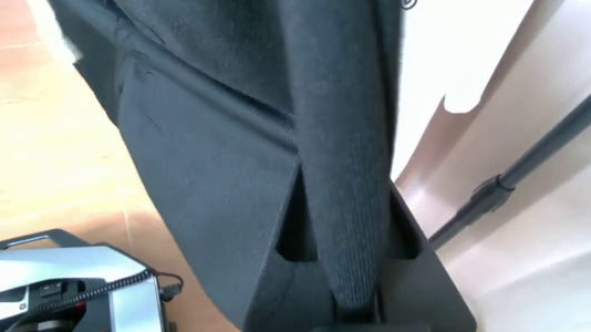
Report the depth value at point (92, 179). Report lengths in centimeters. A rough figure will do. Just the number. 124
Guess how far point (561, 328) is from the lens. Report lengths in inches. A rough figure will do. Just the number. 28
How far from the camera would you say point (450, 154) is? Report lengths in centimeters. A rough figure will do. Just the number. 82
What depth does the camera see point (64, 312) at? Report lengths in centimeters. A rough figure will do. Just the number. 82
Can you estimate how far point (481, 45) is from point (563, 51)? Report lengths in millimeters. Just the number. 122
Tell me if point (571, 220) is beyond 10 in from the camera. Yes
